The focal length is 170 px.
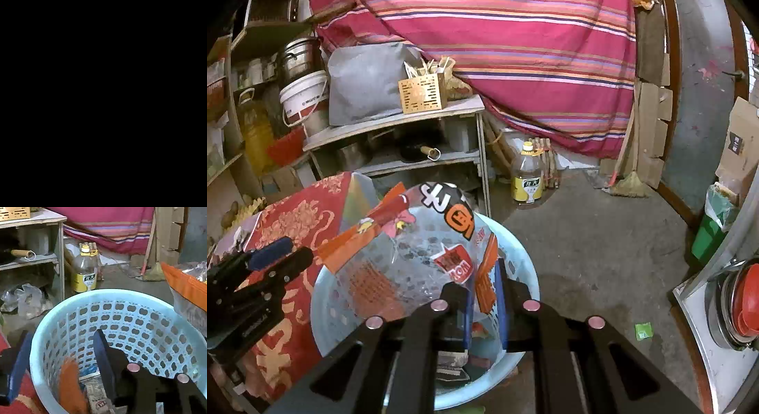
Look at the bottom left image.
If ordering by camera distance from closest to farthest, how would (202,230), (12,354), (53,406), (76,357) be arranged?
(12,354) < (53,406) < (76,357) < (202,230)

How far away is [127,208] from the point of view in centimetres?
114.9

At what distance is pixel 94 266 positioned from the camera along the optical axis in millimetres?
1073

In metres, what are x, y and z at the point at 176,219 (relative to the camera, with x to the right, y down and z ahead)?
(0.718, -0.781, 1.328)

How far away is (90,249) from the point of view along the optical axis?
1016 millimetres

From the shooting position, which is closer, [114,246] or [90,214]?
[90,214]

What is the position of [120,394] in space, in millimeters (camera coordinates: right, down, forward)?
(9, 37, 70)

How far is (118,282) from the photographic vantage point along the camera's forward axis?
1.350 m

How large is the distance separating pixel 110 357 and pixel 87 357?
28.8 cm

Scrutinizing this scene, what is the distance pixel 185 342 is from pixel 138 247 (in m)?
1.369

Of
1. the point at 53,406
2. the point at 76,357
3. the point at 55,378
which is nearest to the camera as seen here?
the point at 53,406

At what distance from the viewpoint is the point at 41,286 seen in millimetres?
931

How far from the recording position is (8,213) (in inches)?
20.39

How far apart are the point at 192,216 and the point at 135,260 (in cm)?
71.2

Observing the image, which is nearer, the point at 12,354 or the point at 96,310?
the point at 12,354

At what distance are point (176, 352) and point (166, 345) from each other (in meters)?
0.027

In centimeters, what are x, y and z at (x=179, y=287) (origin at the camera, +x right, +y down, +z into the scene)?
(7.2, -1.9, 15.1)

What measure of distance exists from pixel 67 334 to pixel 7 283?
74.9cm

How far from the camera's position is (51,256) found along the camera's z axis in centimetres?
73.3

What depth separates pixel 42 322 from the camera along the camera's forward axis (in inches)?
8.44

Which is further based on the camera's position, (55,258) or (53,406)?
(55,258)

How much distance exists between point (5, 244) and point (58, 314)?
2.031 feet

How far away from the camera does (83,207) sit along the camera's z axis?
3.156 ft
